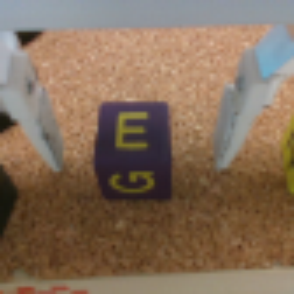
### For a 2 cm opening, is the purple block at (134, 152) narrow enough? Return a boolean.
False

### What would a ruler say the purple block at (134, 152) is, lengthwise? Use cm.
4.6

